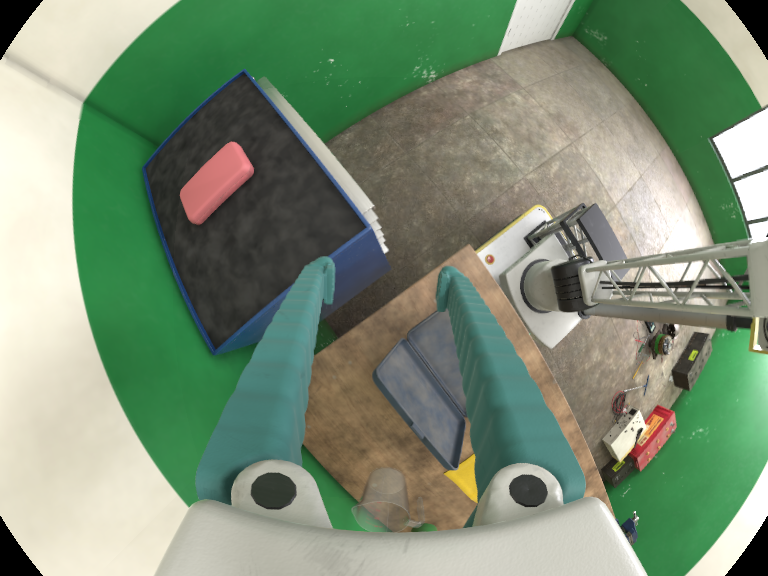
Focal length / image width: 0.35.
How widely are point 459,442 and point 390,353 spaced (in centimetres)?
24.3

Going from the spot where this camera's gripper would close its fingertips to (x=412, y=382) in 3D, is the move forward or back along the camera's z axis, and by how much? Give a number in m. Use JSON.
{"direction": "forward", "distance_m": 0.197}

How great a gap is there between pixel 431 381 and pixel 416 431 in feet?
0.553

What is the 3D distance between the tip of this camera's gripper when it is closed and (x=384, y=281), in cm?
116.6

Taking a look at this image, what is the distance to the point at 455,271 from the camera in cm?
28.7

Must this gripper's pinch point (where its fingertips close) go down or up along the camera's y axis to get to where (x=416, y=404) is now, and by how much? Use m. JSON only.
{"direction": "down", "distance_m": 0.221}

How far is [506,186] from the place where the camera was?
143.0 centimetres

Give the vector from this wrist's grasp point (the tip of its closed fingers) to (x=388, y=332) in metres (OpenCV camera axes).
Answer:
(0.007, 0.103, 0.280)

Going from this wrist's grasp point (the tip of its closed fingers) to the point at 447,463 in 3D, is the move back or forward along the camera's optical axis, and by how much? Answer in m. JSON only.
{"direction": "forward", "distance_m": 0.088}

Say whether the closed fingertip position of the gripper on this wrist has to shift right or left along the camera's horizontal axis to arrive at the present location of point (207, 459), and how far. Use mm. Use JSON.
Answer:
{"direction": "left", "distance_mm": 44}

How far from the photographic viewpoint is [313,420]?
0.590 meters

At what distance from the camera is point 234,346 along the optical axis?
579 mm

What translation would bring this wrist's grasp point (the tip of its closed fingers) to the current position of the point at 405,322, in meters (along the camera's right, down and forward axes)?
(0.044, 0.081, 0.277)

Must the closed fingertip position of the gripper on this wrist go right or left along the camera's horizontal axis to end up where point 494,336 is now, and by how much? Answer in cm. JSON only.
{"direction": "right", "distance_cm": 5.7}

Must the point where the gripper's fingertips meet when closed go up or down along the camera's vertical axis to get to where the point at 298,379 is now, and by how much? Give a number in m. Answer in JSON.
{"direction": "down", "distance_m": 0.039}

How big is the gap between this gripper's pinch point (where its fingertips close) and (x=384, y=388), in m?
0.193

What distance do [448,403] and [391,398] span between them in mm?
205

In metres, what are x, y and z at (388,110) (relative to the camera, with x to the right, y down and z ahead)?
(0.029, -1.158, 1.492)

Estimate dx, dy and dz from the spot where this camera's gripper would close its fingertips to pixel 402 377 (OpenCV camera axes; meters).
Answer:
(0.032, 0.174, 0.181)

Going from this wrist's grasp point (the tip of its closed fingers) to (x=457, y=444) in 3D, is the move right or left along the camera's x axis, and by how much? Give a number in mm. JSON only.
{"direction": "right", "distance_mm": 146}
